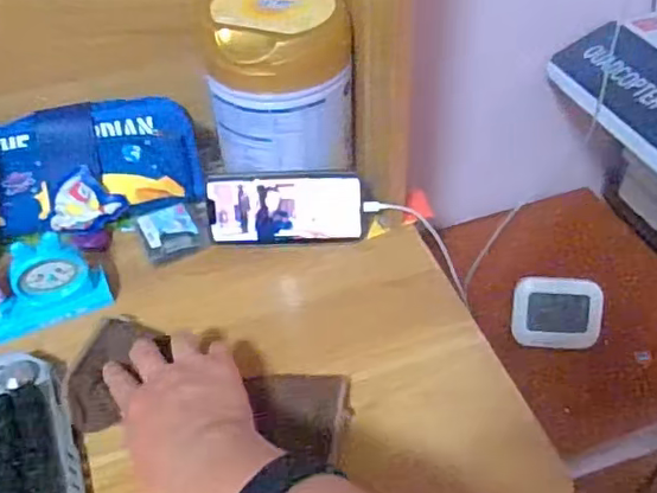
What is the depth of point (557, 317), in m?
0.832
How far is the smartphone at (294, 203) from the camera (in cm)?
62.1
